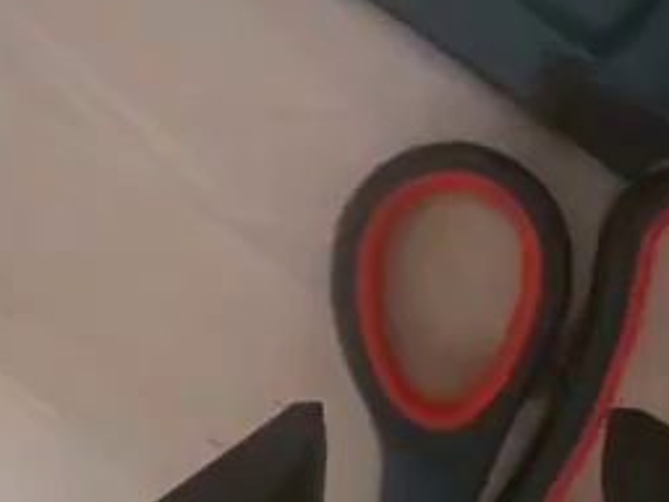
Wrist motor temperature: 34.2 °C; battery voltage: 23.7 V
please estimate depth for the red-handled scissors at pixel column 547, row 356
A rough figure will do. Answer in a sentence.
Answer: The red-handled scissors at pixel column 547, row 356 lie at roughly 14cm from the camera.
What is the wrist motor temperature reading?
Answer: The wrist motor temperature is 34.2 °C.
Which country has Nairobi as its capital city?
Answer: Nairobi is the capital of Kenya.
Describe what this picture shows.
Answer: A close-up view of the black and red handles of a pair of scissors on a pale surface, with part of a dark object at the top right and dark gripper tips at the bottom edge.
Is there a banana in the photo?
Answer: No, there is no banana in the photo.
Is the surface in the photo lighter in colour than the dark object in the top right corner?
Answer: Yes, the surface is lighter than that object.
